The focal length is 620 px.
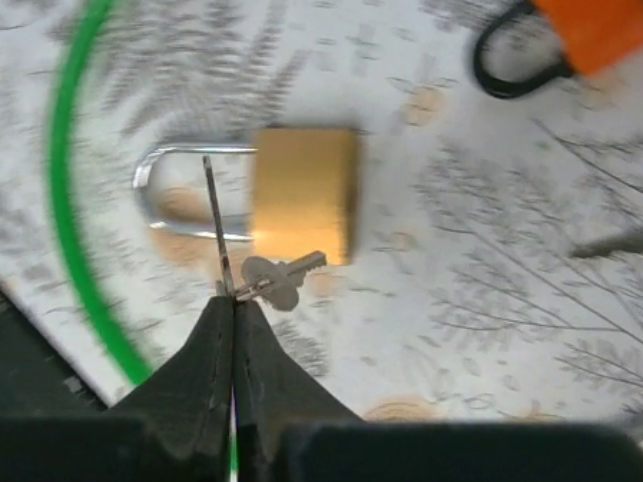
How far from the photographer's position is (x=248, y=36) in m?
0.279

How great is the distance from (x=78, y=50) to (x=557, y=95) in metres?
0.233

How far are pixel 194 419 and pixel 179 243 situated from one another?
0.786 feet

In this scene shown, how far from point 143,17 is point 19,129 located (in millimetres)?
108

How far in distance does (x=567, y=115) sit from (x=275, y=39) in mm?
124

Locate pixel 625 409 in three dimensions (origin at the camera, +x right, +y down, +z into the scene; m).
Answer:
(0.108, 0.061, 0.239)

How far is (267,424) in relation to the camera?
0.242 ft

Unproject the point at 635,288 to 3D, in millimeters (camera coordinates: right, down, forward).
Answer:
(109, 17, 234)

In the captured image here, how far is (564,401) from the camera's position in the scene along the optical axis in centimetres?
24.7

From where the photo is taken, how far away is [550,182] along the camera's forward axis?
240 mm

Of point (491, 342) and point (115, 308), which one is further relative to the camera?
point (115, 308)

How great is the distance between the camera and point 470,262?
25.4 cm

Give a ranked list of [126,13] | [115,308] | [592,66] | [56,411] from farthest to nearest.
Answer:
[56,411] → [115,308] → [126,13] → [592,66]

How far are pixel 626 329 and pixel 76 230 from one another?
26.5 cm

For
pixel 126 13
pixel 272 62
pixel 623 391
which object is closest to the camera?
pixel 623 391

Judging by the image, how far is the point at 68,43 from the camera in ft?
1.052

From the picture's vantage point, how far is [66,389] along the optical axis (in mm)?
349

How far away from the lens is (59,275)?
0.343 m

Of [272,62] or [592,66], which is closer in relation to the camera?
[592,66]

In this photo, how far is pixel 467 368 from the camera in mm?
260

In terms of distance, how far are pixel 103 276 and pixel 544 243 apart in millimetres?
221

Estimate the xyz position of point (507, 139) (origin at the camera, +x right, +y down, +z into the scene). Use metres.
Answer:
(0.069, -0.038, 0.244)
